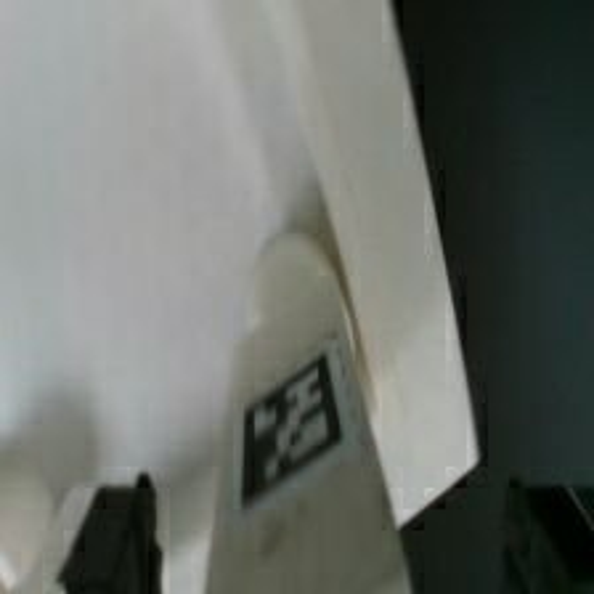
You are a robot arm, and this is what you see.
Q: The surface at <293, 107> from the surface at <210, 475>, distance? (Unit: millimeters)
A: Around 83 mm.
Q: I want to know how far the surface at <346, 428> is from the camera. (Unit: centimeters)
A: Around 7.9 cm.
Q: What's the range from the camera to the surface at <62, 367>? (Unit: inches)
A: Around 5.9 in.
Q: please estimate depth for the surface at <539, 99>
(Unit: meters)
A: Around 0.149 m.
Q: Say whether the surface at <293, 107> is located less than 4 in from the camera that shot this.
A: No.
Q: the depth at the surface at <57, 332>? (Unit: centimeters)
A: Around 14.7 cm.
